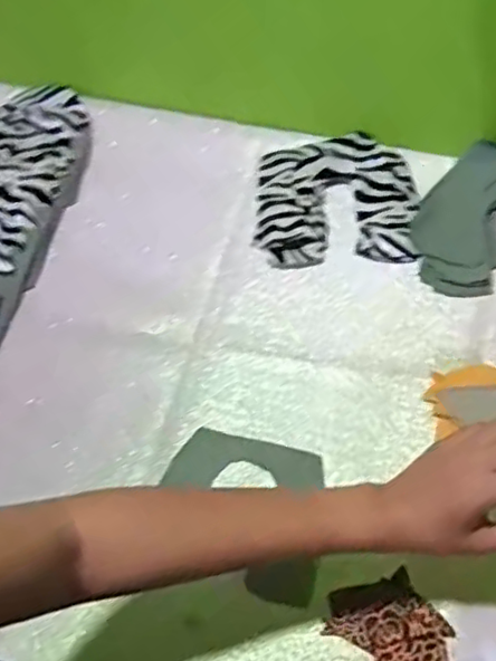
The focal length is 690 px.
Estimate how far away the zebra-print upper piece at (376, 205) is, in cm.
72.9
